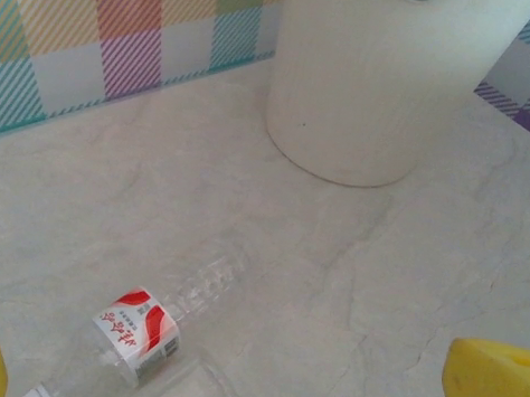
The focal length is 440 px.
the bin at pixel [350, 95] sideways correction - 13.3 cm to the right
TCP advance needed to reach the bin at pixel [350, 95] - 38.0 cm
